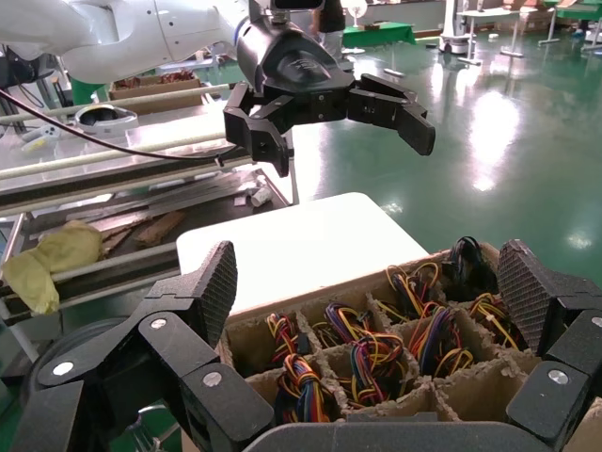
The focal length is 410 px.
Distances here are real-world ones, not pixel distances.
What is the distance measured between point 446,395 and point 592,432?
131mm

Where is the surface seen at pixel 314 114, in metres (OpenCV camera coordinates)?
(0.012, -0.089, 0.330)

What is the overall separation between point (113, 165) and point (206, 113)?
1.696 ft

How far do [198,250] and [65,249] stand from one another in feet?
2.103

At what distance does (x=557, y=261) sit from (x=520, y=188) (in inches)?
29.41

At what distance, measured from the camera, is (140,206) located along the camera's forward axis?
1.901 m

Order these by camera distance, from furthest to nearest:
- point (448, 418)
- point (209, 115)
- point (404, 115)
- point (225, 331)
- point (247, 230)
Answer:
point (209, 115) > point (247, 230) > point (225, 331) > point (448, 418) > point (404, 115)

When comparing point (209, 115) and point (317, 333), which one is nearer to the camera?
point (317, 333)

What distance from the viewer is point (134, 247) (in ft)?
5.265

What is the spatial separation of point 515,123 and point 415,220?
1.886m

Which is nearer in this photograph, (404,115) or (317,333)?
(404,115)

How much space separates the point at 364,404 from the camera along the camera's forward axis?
409mm

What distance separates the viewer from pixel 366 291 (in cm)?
53.5

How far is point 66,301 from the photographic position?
146.4 cm

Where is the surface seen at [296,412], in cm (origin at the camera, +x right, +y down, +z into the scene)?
(-0.3, 18.1, 39.7)

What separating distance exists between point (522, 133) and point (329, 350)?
3.428 meters

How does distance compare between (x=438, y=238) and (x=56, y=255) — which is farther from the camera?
(x=438, y=238)

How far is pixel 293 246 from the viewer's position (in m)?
1.056

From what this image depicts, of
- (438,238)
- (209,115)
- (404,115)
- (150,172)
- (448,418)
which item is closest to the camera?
(404,115)

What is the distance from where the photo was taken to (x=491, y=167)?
276.7 centimetres

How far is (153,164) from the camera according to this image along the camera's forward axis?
1355 mm

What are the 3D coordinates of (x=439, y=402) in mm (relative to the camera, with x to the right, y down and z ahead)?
(137, 175, 392)

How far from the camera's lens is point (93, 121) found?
1471mm
